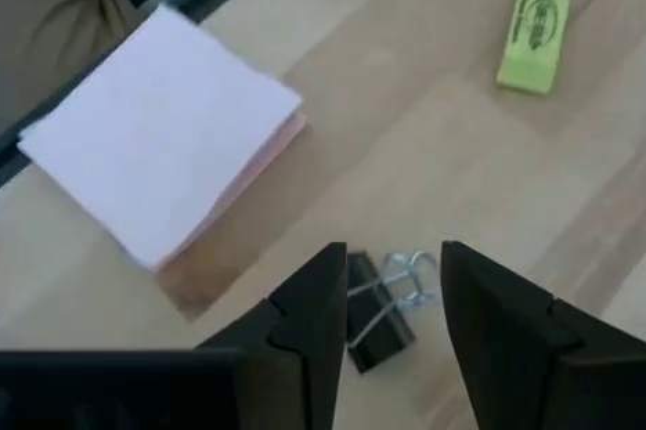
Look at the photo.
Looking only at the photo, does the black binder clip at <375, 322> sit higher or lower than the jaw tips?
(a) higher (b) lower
(b) lower

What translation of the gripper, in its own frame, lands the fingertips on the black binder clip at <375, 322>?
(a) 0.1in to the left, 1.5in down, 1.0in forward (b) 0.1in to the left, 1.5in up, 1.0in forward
(a) 0.1in to the left, 1.5in down, 1.0in forward

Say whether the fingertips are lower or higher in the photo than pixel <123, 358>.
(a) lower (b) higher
(b) higher

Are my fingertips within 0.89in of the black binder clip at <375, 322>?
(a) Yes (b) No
(b) No

